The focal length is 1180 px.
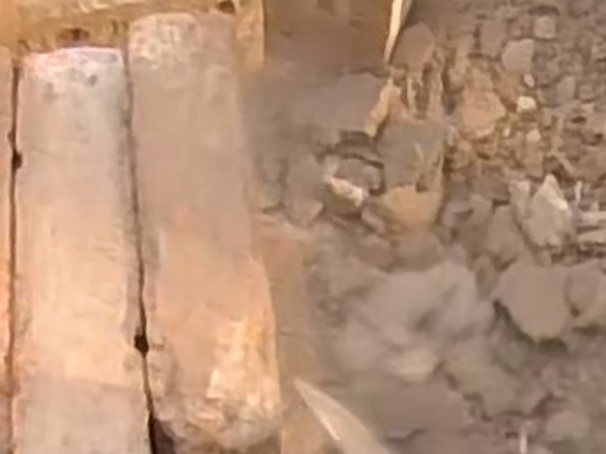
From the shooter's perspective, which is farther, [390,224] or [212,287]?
[390,224]

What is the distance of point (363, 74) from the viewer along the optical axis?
978 millimetres

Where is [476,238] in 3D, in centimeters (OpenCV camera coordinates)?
(13.2, 0.9, 88.8)

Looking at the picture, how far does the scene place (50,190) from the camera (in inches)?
20.93

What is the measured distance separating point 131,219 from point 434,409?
367mm

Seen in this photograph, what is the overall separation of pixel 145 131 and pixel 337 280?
368 millimetres

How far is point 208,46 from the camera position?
57.6cm

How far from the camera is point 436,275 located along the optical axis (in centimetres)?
87.8

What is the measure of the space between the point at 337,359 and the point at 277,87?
0.833 feet

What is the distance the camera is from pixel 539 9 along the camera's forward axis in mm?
1039

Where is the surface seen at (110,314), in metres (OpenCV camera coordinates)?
(-0.080, 0.036, 0.499)

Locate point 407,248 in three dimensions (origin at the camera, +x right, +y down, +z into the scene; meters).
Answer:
(0.080, 0.017, 0.896)

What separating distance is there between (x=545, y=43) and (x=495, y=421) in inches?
14.29

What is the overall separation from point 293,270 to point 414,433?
14.6 centimetres

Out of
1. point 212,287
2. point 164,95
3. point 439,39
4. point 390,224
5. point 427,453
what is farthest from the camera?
point 439,39

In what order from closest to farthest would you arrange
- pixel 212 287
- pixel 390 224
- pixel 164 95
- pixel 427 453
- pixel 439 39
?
pixel 212 287 < pixel 164 95 < pixel 427 453 < pixel 390 224 < pixel 439 39

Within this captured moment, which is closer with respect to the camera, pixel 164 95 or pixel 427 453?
pixel 164 95

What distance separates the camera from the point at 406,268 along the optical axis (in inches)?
34.90

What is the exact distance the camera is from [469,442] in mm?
794

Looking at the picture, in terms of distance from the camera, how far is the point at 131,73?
1.851 ft

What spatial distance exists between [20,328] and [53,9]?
0.459 m

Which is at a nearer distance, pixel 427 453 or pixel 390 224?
pixel 427 453

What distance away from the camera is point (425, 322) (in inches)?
33.97
